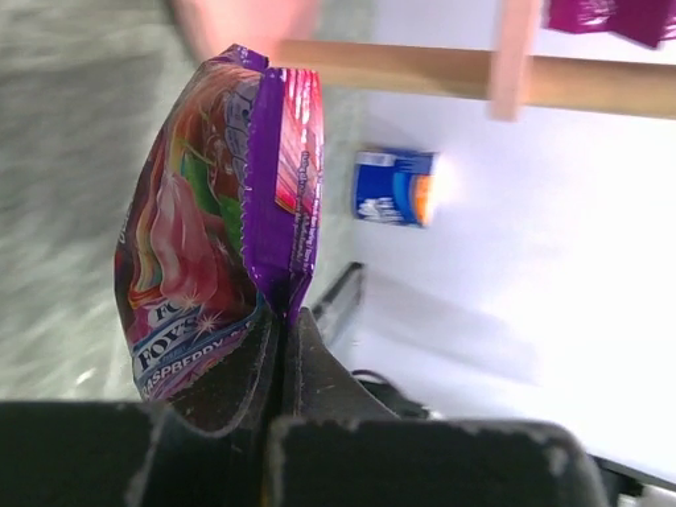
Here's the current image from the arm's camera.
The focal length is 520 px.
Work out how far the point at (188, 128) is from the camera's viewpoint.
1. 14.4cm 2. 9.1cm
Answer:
1
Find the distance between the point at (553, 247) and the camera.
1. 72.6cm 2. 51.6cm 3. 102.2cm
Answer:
1
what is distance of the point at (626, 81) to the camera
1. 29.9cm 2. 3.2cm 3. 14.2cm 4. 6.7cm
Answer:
1
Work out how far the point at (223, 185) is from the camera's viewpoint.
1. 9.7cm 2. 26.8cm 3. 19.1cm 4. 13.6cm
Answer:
4
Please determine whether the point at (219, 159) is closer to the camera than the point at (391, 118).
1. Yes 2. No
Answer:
1
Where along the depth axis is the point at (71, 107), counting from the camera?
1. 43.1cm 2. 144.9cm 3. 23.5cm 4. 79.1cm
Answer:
3
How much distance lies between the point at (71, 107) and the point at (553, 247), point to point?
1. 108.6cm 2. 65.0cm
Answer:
2
